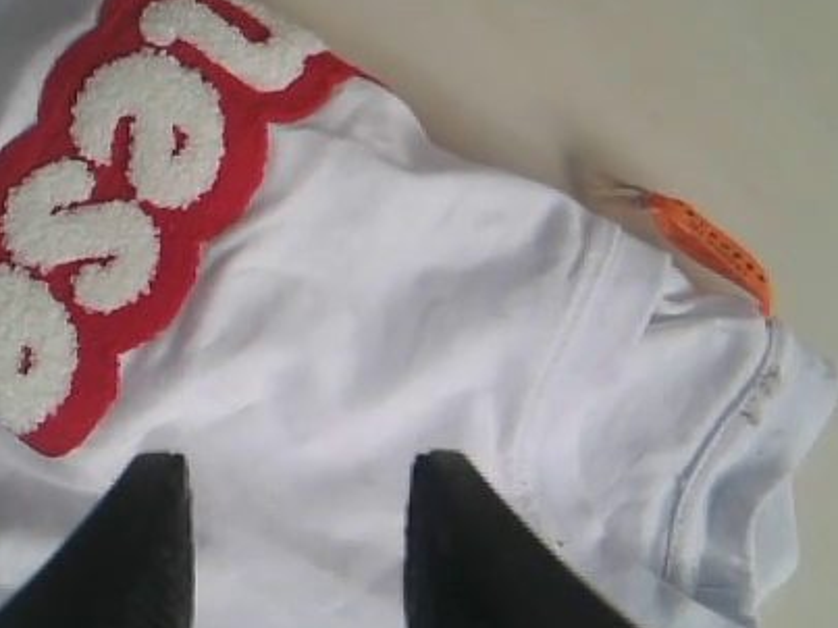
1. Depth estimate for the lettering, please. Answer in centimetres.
27.7 cm or so.
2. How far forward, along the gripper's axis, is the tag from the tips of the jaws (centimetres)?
18.9 cm from the fingertips.
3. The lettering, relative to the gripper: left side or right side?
I'm going with left.
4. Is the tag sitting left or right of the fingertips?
Right.
